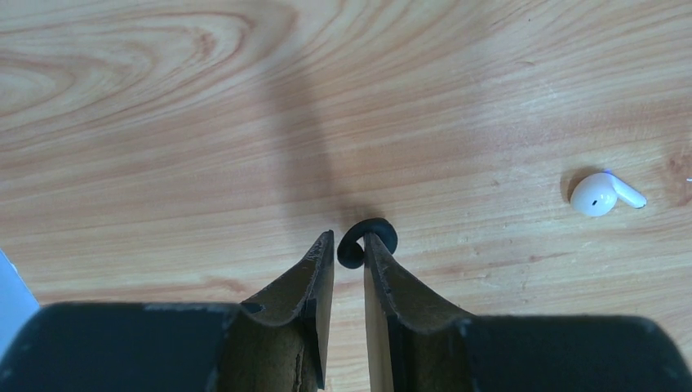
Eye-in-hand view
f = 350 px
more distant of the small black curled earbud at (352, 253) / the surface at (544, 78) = the small black curled earbud at (352, 253)
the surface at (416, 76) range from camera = 13.6 cm
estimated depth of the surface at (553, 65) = 13.2 cm
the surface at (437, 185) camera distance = 15.4 cm
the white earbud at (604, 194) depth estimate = 13.9 cm
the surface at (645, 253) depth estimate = 16.2 cm
